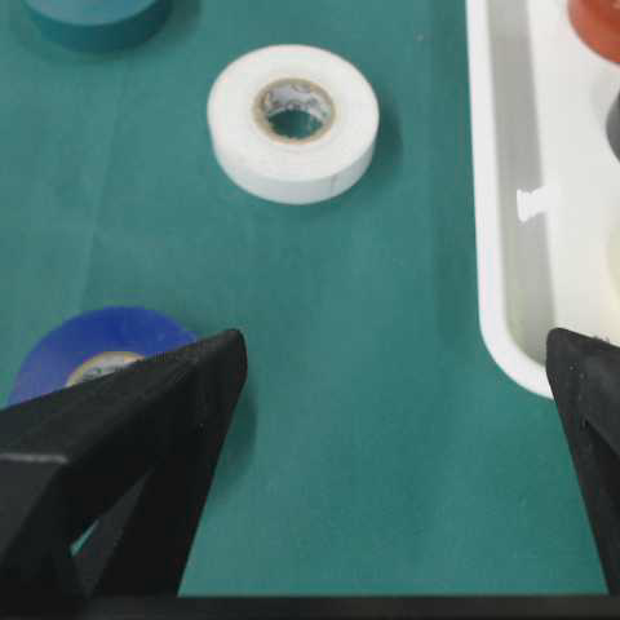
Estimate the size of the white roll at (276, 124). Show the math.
Physical span ~ 7.4 cm
Edge pixels: (209, 124), (377, 124)
Apparent span = 377 - 209 = 168 px
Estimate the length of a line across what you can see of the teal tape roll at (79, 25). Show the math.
Physical span ~ 5.4 cm
Edge pixels: (39, 26), (159, 26)
Apparent span = 159 - 39 = 120 px
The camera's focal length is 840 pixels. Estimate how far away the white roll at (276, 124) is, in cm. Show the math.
Depth = focal length * physical span / apparent span = 840 * 7.4 / 168 = 37.0 cm
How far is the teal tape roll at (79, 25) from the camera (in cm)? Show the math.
Depth = focal length * physical span / apparent span = 840 * 5.4 / 120 = 37.8 cm
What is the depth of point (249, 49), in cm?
40.7
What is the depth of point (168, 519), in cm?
12.4
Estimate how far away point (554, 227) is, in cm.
38.2
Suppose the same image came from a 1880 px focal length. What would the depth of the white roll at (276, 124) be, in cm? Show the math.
Depth = focal length * physical span / apparent span = 1880 * 7.4 / 168 = 82.8 cm
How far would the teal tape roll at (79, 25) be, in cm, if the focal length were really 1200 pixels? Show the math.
Depth = focal length * physical span / apparent span = 1200 * 5.4 / 120 = 54.0 cm
